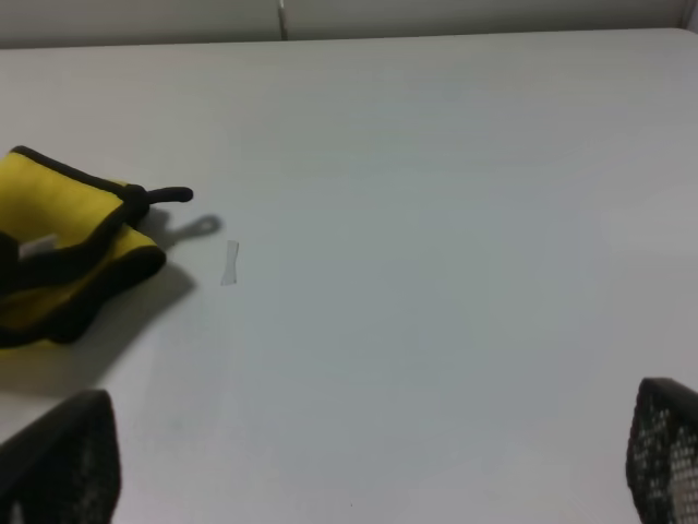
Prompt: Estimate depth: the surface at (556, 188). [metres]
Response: 0.494 metres.

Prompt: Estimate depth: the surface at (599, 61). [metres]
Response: 0.601 metres.

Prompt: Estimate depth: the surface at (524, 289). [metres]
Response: 0.432 metres.

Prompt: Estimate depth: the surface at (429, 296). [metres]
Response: 0.430 metres.

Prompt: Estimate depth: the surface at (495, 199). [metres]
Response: 0.489 metres.

